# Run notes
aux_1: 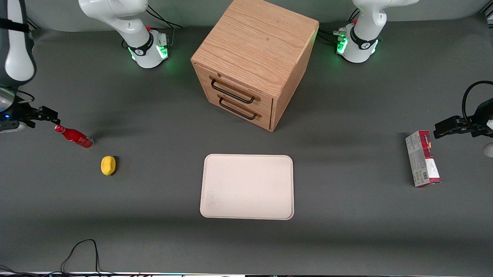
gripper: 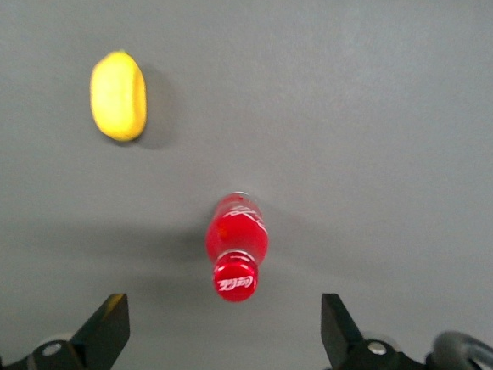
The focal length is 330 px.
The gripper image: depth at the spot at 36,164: 352 millimeters
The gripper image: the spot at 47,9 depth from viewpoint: 334 millimeters
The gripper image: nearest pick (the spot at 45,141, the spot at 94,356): The spot at 94,356
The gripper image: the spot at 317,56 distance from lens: 353 millimeters
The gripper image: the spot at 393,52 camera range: 355 millimeters
